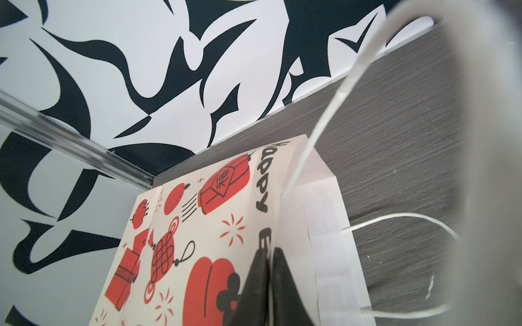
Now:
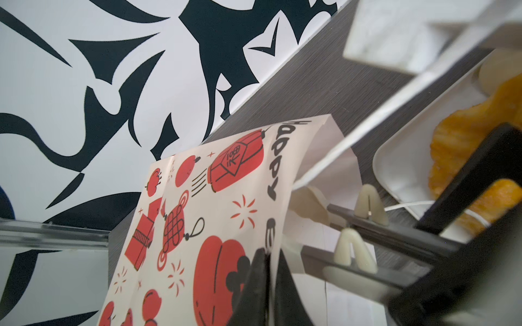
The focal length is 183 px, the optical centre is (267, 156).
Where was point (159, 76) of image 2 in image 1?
[242, 44]
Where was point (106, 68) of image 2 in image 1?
[200, 23]
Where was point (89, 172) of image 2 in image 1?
[155, 118]
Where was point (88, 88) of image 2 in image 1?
[180, 38]
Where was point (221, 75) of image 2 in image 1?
[298, 59]
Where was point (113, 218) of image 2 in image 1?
[160, 165]
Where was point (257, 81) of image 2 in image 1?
[329, 75]
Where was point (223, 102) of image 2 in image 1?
[290, 87]
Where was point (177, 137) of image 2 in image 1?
[237, 108]
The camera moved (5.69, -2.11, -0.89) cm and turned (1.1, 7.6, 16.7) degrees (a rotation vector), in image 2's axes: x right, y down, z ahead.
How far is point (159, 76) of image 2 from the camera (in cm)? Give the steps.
In image 1: (242, 44)
Lens distortion: small, but non-square pixels can throw off triangulation
Depth by eye: about 33.3 cm
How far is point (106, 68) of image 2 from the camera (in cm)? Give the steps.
In image 1: (200, 23)
Lens distortion: small, but non-square pixels can throw off triangulation
Depth by eye: about 29.0 cm
